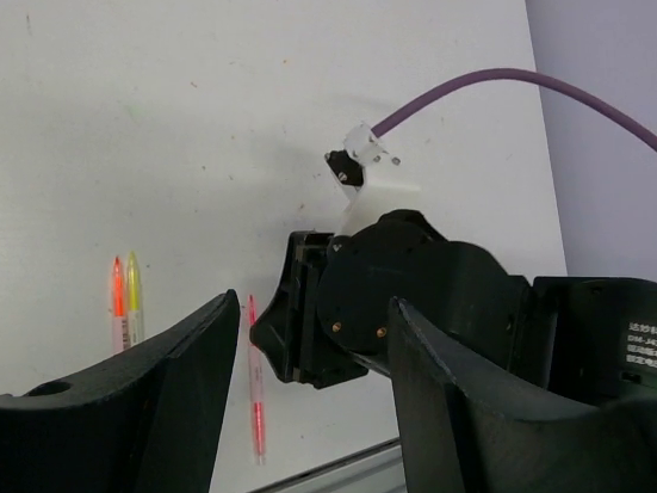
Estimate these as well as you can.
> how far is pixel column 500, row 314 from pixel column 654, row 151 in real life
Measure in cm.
approx. 68.1 cm
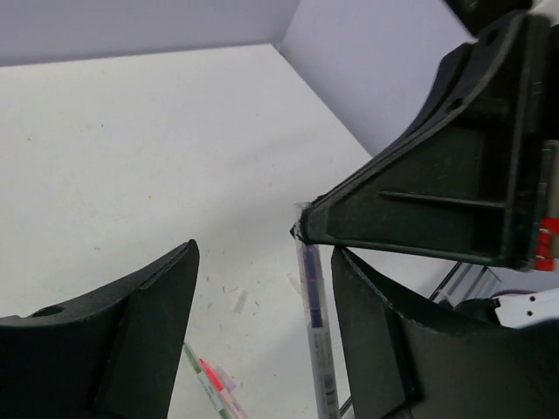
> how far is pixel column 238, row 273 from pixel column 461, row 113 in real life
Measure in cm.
approx. 41.5 cm
